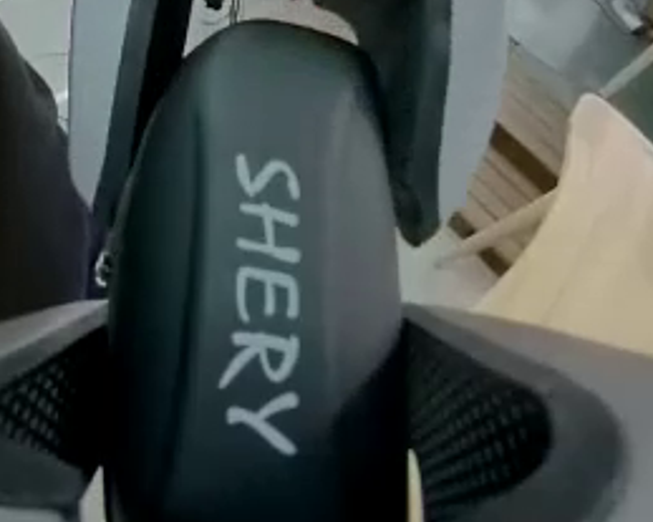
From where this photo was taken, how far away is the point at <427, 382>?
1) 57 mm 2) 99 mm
2)
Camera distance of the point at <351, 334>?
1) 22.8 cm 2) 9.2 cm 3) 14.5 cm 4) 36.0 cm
2)
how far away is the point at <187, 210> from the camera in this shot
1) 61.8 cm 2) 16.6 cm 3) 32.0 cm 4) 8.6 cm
4)
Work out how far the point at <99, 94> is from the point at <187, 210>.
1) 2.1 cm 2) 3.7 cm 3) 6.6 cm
2)
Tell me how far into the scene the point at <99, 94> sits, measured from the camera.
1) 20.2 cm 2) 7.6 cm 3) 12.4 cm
2)
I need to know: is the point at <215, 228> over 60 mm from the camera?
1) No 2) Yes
2)
